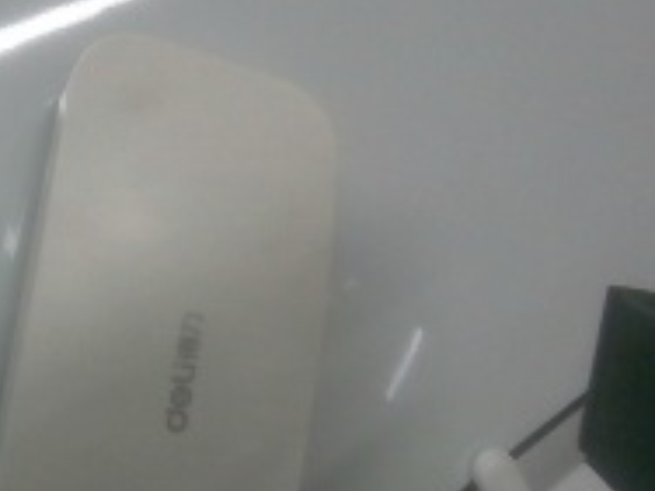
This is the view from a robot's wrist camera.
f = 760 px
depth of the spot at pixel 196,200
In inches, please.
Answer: about 6 inches
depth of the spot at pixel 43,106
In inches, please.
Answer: about 6 inches
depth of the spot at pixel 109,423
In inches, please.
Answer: about 5 inches
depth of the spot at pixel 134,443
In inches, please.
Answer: about 6 inches
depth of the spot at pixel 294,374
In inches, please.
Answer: about 6 inches
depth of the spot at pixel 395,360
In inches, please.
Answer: about 8 inches
